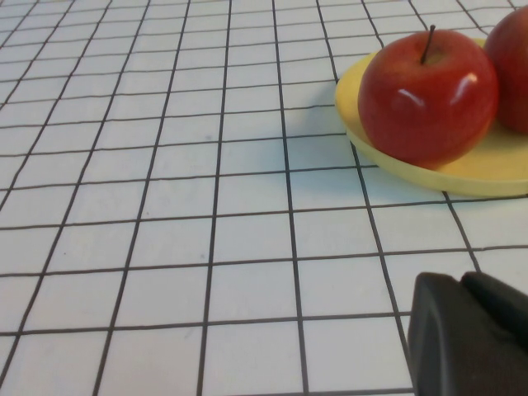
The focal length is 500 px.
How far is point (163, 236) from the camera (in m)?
0.306
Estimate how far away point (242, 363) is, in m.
0.239
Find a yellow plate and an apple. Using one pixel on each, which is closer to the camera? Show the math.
Yellow plate: pixel (493, 169), depth ~ 32.2 cm
Apple: pixel (427, 99), depth ~ 28.1 cm
Comparison: 28.1 < 32.2
Closer to the camera: apple
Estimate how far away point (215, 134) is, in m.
0.383
